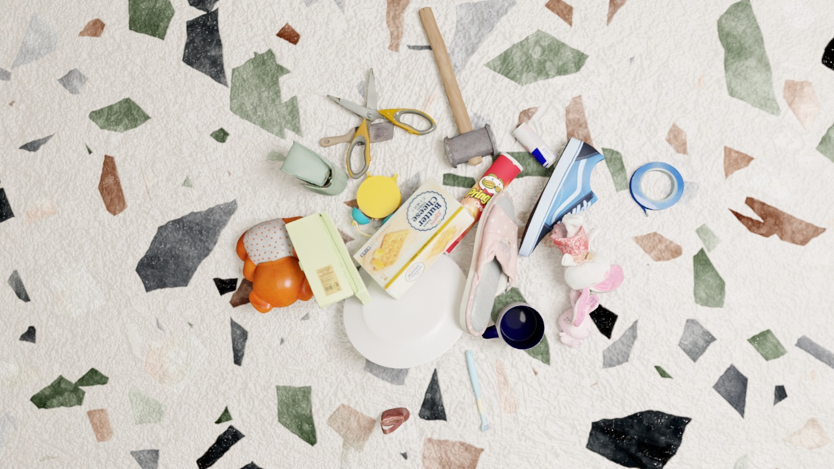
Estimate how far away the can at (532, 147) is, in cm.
113.5
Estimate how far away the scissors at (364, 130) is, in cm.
116.2
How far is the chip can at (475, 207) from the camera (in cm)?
113.1
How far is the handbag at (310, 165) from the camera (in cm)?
112.8
